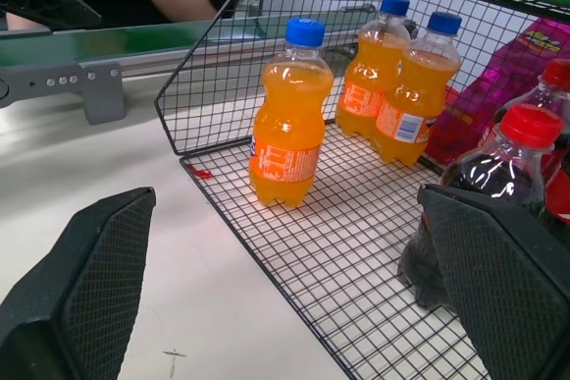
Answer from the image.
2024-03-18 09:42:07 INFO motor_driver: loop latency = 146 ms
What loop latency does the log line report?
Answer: The log line reports a loop latency of 146 ms.
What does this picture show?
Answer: A gripper with two dark fingers faces a black wire basket holding bottles of orange and dark drinks and a shiny purple-pink package.
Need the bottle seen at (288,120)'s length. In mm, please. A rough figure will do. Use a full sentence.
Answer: The physical length of the bottle seen at (288,120) comes to roughly 161 mm.
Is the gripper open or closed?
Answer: The gripper is open.
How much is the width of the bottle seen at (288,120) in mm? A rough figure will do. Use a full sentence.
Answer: The bottle seen at (288,120) has a width of 52 mm.
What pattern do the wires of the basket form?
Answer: A square grid
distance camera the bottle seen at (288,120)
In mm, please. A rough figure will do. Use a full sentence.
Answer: The estimated depth of the bottle seen at (288,120) from the camera is 313 mm.
